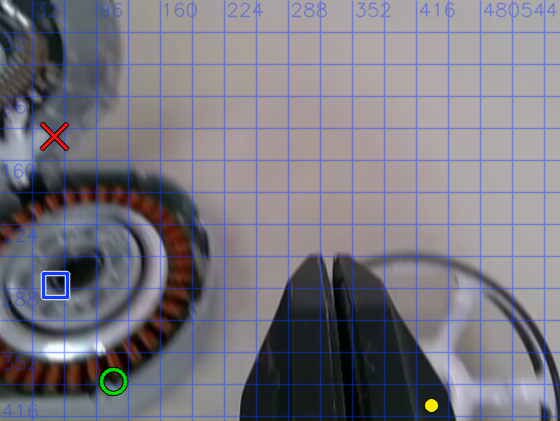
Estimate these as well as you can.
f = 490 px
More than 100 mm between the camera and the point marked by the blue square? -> yes
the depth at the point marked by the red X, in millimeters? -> about 177 mm
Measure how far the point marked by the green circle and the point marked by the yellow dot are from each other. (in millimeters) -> about 111 mm
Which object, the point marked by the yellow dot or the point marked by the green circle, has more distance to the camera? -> the point marked by the green circle
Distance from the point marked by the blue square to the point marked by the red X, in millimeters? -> about 55 mm
